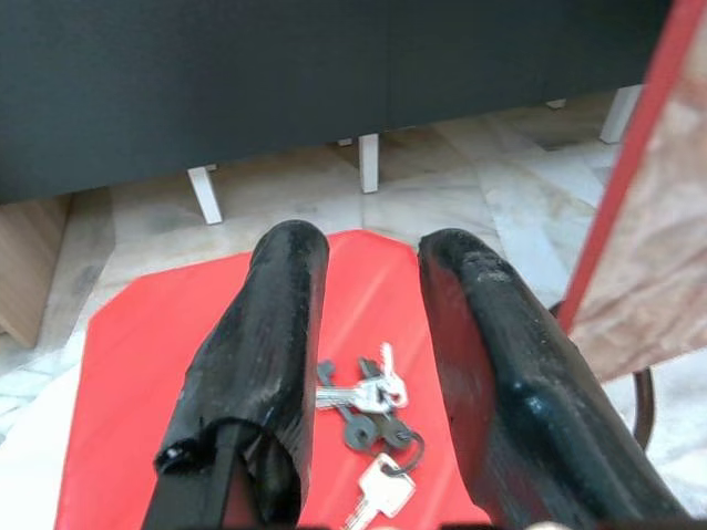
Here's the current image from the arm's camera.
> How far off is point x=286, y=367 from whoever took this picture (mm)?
about 66 millimeters
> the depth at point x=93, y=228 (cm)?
about 110.2 centimeters
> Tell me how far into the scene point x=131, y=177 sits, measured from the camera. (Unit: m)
about 0.863 meters
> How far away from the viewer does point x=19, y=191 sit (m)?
about 0.822 meters
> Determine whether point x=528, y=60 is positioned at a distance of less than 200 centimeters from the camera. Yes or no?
yes
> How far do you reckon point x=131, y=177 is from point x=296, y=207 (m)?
about 0.393 meters
